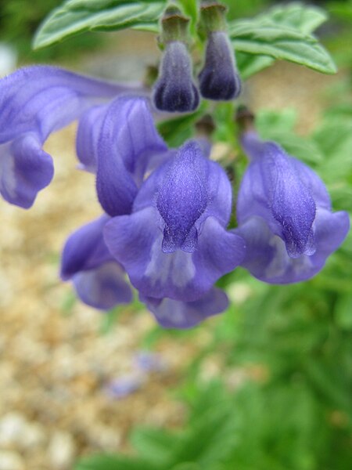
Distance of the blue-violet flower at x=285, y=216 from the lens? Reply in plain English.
Close to 0.129 meters.
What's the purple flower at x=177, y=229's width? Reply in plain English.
Something like 0.018 meters.
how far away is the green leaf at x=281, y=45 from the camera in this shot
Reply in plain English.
It's about 0.137 meters away.
